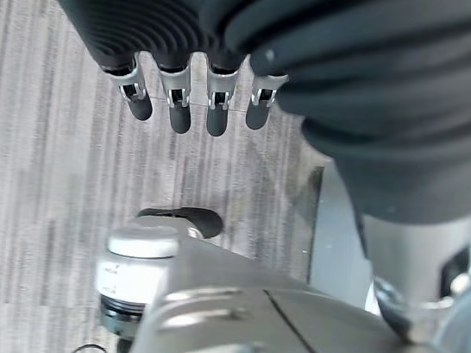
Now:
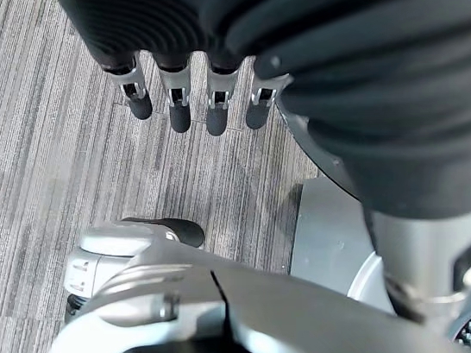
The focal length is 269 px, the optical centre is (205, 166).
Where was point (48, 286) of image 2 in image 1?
[77, 277]
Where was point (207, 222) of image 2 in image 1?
[225, 209]
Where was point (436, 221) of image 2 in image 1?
on the gripper
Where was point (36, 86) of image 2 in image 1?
[46, 81]
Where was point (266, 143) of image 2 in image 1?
[284, 125]
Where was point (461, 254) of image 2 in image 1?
on the gripper
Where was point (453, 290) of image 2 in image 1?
on the gripper
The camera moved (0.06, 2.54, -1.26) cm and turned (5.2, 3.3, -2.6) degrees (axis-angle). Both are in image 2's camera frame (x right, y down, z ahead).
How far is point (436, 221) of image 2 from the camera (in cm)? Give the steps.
In image 1: it moves with the camera, so can't triangulate
Estimated depth ≈ 6.1 cm
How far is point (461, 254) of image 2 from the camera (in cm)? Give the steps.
In image 1: it moves with the camera, so can't triangulate
Estimated depth ≈ 6.5 cm
